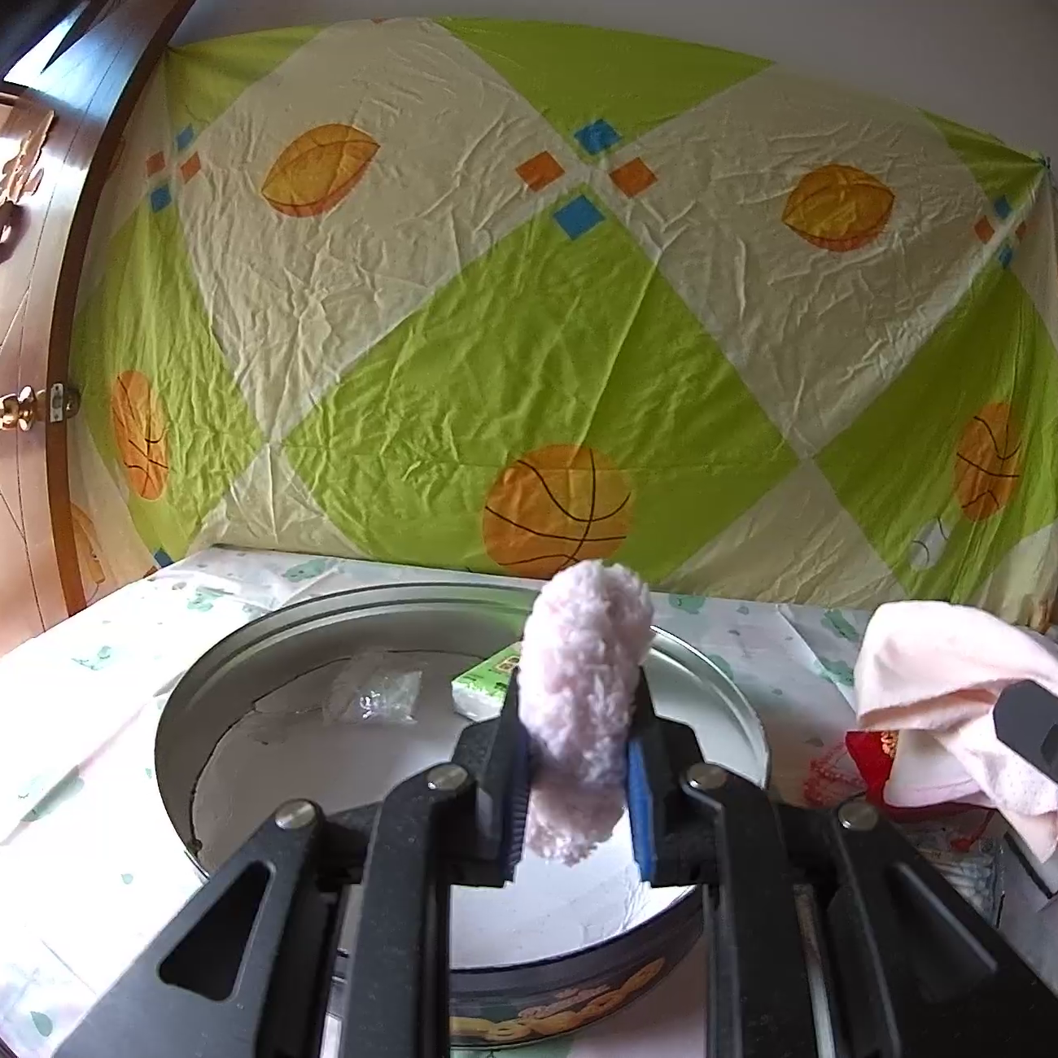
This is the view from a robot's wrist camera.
### Suppose a depth-based mist overlay is applied to the picture. Which of the green packet @ 479,688 or the fluffy pale pink puff would be hidden less by the mist?
The fluffy pale pink puff

### Suppose we store range-from-camera for the green packet @ 479,688 and the fluffy pale pink puff. Which gets the maximum of the two ranges, the green packet @ 479,688 or the fluffy pale pink puff?
The green packet

